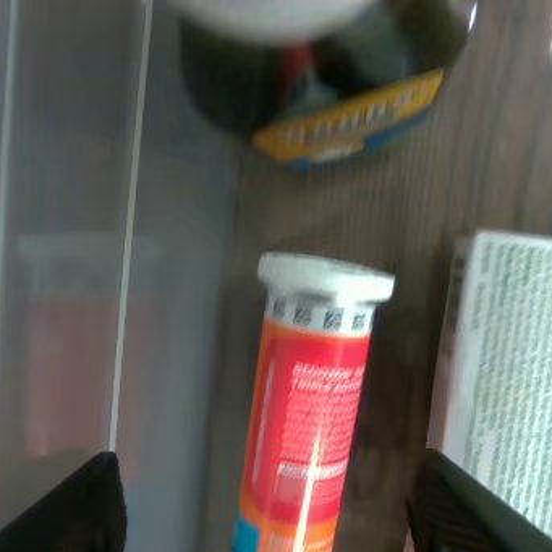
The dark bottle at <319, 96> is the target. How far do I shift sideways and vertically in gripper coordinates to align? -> 9 mm right, then 63 mm up
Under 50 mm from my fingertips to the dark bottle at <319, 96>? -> no
